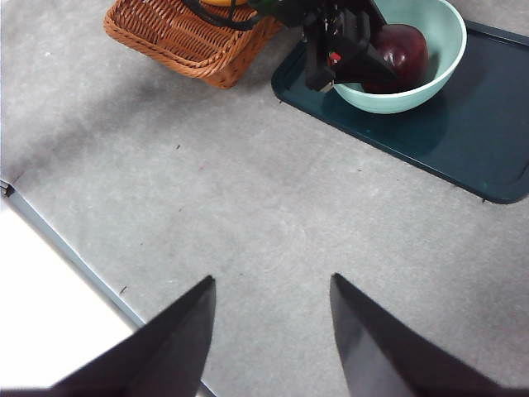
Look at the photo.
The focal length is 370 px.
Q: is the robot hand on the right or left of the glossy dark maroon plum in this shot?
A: Left
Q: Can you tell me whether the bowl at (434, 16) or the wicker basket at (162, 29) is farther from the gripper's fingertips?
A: The wicker basket
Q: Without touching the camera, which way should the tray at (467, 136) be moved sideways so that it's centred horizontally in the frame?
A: Left
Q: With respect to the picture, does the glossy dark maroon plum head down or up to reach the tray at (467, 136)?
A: Down
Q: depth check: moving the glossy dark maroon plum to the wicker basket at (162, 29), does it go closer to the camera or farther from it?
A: Farther
